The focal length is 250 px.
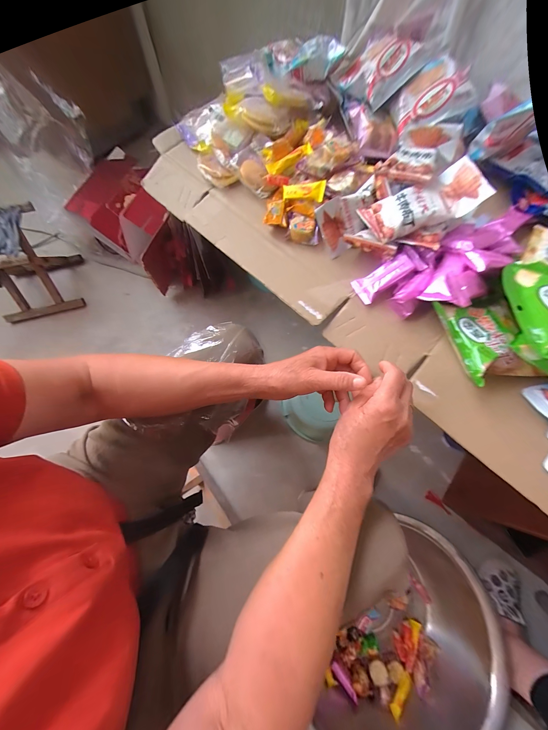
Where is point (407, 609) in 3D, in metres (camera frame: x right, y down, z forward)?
(0.347, 0.635, 0.640)

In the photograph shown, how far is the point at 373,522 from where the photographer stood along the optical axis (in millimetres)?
281

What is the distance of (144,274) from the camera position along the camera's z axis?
3.138 ft

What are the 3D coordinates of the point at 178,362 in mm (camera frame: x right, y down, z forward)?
(-123, -3, 319)

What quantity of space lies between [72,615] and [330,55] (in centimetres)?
81.6

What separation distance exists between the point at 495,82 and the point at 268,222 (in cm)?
53.3

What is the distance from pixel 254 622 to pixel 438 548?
0.542m

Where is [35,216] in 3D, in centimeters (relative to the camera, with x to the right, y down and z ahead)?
(-79.7, -49.9, 82.8)

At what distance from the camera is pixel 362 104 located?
17.23 inches

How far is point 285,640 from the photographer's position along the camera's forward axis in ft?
0.675

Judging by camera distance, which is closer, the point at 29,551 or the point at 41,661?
the point at 41,661

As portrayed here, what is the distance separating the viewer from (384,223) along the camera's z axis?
1.154ft

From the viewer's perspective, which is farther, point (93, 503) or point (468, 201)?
point (468, 201)

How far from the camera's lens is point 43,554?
19.4cm

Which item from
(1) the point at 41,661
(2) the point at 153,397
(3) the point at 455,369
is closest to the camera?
(1) the point at 41,661

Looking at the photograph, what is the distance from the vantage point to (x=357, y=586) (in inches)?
10.00

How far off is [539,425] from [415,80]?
577 millimetres

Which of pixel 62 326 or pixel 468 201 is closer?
pixel 468 201

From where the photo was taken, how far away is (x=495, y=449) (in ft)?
1.053

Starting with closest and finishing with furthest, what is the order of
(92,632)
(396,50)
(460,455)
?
1. (92,632)
2. (396,50)
3. (460,455)

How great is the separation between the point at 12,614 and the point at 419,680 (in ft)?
2.746

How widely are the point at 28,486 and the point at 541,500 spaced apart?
21.50 inches

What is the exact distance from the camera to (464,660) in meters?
0.550
